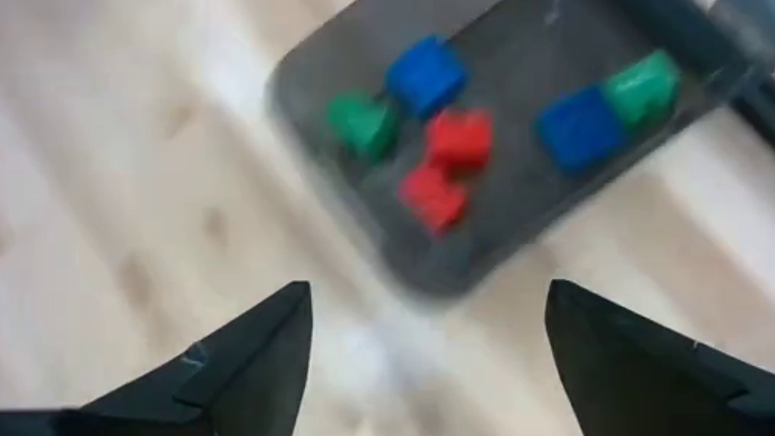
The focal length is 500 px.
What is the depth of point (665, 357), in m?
0.07
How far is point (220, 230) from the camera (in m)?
0.32
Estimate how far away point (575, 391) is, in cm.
9.4
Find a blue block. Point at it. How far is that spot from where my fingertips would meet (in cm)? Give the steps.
Where the fingertips would meet: pixel (443, 308), depth ≈ 10.9 cm
Blue block: pixel (424, 73), depth ≈ 28.1 cm
Forward = object depth − fingertip depth = 28.1 − 10.9 = 17.2 cm
Right of the fingertips ≈ 0.6 cm
Down from the fingertips ≈ -10.4 cm
Total distance = √(forward² + right² + down²) = √(17.2² + 0.6² + (-10.4)²) = 20.1 cm
